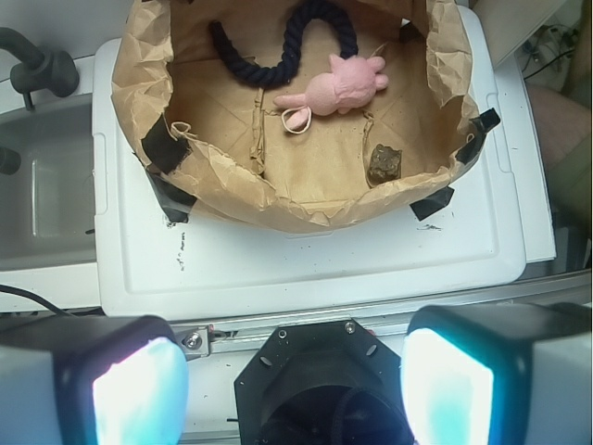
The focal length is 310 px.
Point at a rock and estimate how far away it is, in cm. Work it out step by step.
Position in the image: (384, 164)
Edges: (369, 164), (401, 166)
Size in the image = √((401 - 369)² + (166 - 164)²) = 32 px
Actual size ≈ 2.8 cm
Depth = focal length × actual size / size in the image = 310 × 2.8 / 32 = 27.1 cm
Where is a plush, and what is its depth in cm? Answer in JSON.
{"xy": [338, 86], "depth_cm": 26.6}
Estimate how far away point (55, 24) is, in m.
0.279
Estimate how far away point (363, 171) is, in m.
0.298
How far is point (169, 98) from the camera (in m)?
0.204
